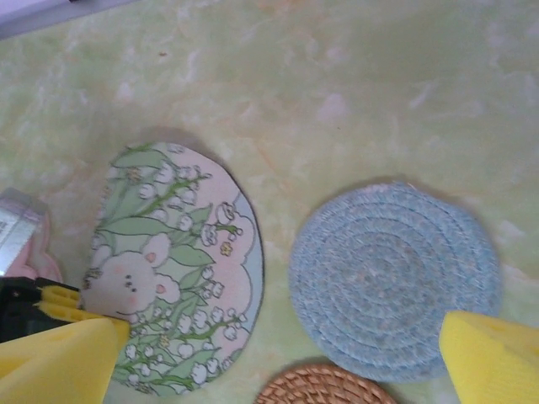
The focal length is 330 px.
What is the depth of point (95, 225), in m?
0.272
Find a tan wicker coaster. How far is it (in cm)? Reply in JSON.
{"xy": [309, 383], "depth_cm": 18.6}
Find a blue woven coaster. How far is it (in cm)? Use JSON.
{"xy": [388, 257], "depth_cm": 17.8}
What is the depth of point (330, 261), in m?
0.190
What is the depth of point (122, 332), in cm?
24.0
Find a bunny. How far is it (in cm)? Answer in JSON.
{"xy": [128, 284], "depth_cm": 25.1}
